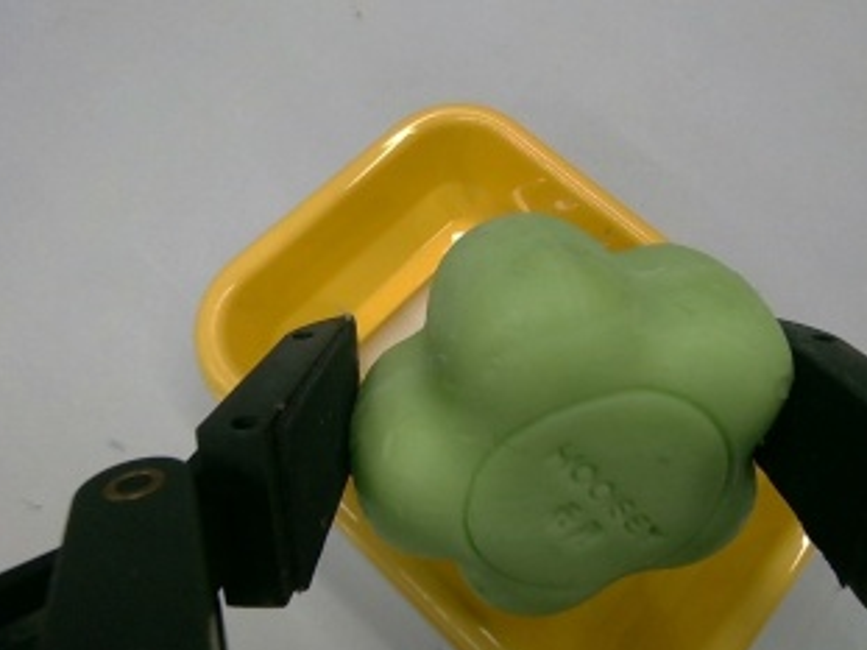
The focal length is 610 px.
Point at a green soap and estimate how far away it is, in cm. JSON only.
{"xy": [564, 414], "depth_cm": 7.2}
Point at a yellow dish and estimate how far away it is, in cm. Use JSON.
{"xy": [458, 168], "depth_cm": 16.0}
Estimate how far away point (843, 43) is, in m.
0.209
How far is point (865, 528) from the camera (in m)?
0.071
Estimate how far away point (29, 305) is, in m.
0.165
